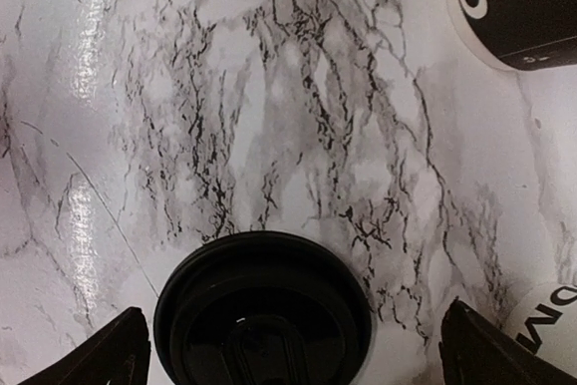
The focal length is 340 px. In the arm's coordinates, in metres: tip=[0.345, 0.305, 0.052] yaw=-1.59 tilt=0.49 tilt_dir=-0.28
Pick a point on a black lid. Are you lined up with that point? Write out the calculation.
Black lid: at (262, 314)
Going straight down, the gripper lands at: (288, 306)
Gap right in the image ≈ -0.010 m
Gap up in the image ≈ -0.002 m
Image right, in the arm's axes = (cos(yaw), sin(yaw)) = (cos(-1.59), sin(-1.59)) = (-0.019, -1.000)
Image up, in the arm's axes = (-sin(yaw), cos(yaw)) = (1.000, -0.019)
Move = gap right × image right + gap up × image up = -0.010 × (-0.019, -1.000) + (-0.002) × (1.000, -0.019) = (-0.002, 0.010) m
New position = tip + move = (0.345, 0.305) + (-0.002, 0.010) = (0.343, 0.315) m
Length of the move = √((-0.002)² + 0.010²) = 0.010 m
Lined up (within 0.02 m)? 0.010 < 0.02, so yes
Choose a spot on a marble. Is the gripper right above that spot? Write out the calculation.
Marble: at (197, 82)
Going straight down, the gripper lands at: (288, 306)
Gap right in the image ≈ -0.033 m
Gap up in the image ≈ 0.081 m
Image right, in the arm's axes = (cos(yaw), sin(yaw)) = (cos(-1.59), sin(-1.59)) = (-0.019, -1.000)
Image up, in the arm's axes = (-sin(yaw), cos(yaw)) = (1.000, -0.019)
Move = gap right × image right + gap up × image up = -0.033 × (-0.019, -1.000) + 0.081 × (1.000, -0.019) = (0.082, 0.031) m
New position = tip + move = (0.345, 0.305) + (0.082, 0.031) = (0.427, 0.336) m
Length of the move = √(0.082² + 0.031²) = 0.088 m
Lined up (within 0.02 m)? 0.088 ≥ 0.02, so no
